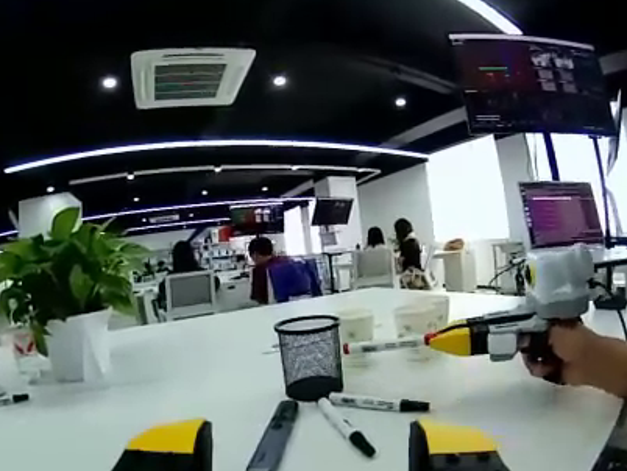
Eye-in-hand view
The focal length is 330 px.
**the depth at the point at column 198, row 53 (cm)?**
213.6 centimetres

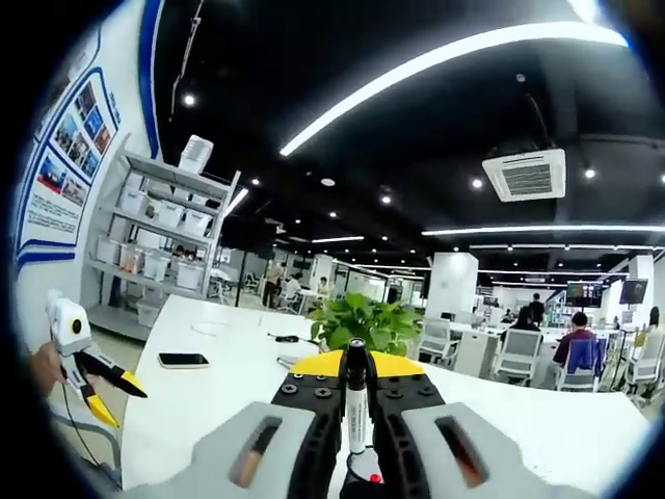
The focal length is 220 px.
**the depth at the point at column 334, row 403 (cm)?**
6.2 centimetres

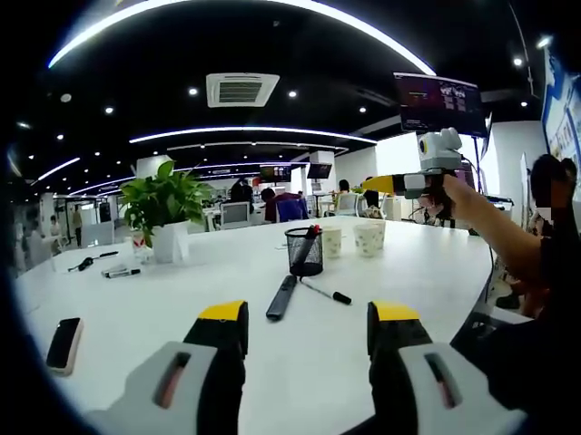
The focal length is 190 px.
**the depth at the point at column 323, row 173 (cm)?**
396.2 centimetres

